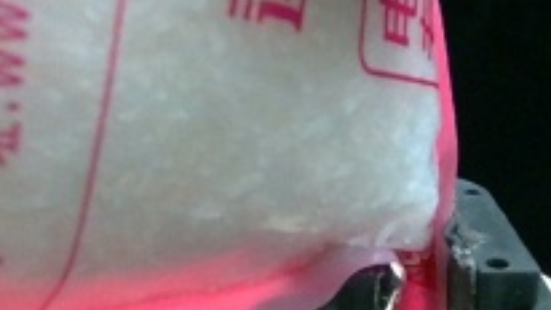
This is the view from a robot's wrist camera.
Need the closer of the spot at pixel 402,132 and the spot at pixel 54,20 to the camera.
=> The spot at pixel 54,20
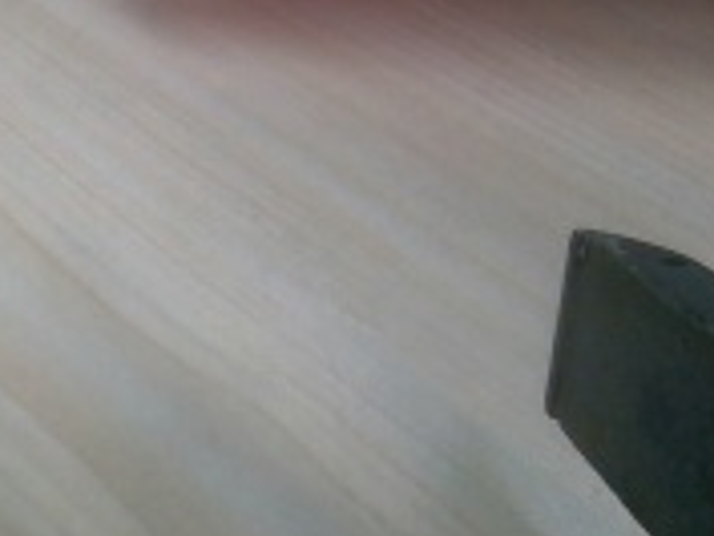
Need the closer of the spot at pixel 647,477 and the spot at pixel 175,413 to the camera.
=> The spot at pixel 647,477
